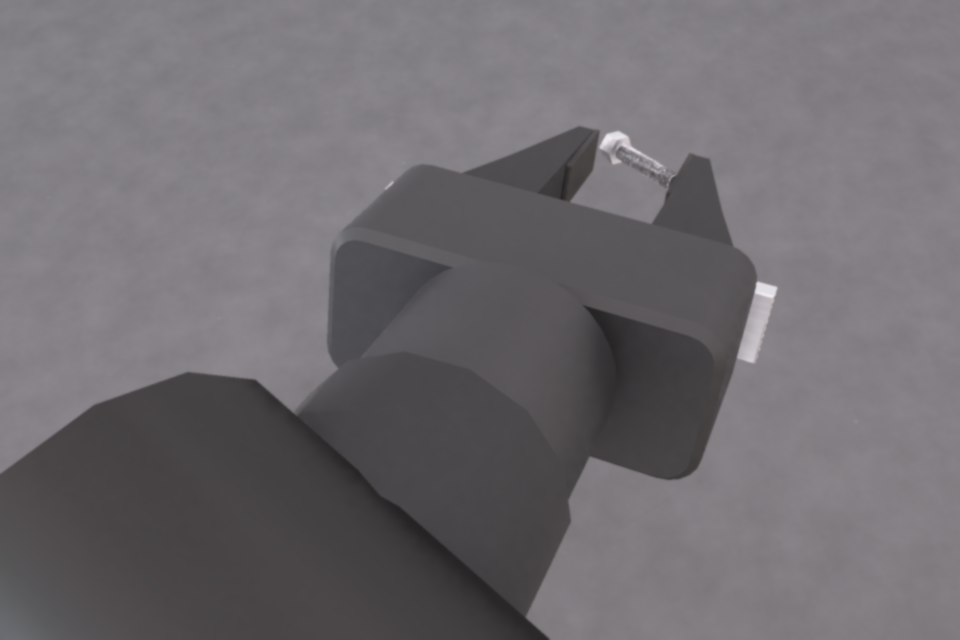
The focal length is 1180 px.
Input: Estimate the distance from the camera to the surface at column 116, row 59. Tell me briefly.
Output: Somewhere near 2.080m.
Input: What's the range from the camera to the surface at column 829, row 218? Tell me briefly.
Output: It's about 1.776m away.
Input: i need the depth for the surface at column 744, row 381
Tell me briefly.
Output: The surface at column 744, row 381 sits about 1.598m away.
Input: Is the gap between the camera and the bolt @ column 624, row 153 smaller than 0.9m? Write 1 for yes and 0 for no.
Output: 1
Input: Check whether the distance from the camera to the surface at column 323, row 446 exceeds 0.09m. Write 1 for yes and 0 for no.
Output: 1
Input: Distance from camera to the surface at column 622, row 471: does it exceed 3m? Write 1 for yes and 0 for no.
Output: 0
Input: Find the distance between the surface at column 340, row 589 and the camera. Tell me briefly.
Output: Estimated at 0.175m.
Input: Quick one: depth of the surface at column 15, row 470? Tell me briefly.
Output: Somewhere near 0.187m.
